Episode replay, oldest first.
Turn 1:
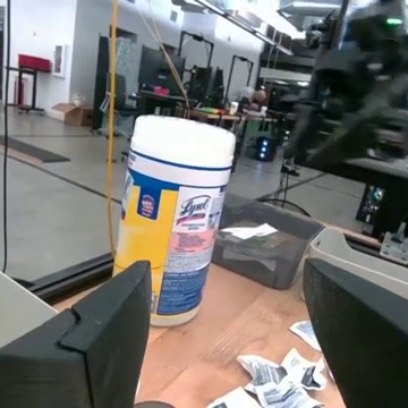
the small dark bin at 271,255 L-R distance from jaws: Right 10.2 centimetres
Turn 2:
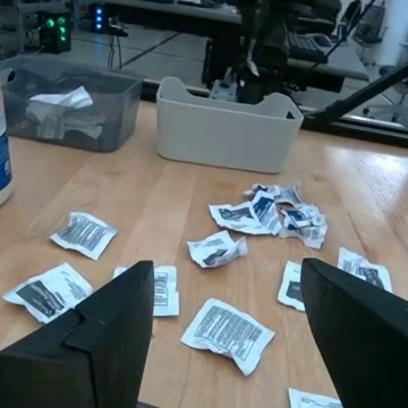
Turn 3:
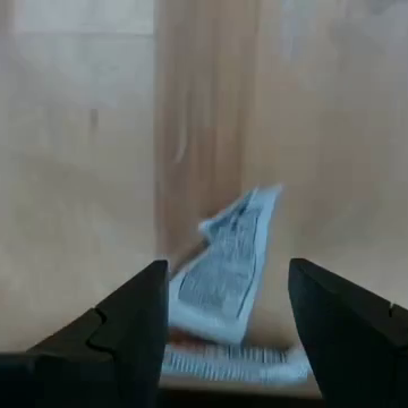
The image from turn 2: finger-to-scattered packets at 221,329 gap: 16.8 centimetres
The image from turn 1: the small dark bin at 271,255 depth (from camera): 52.3 centimetres
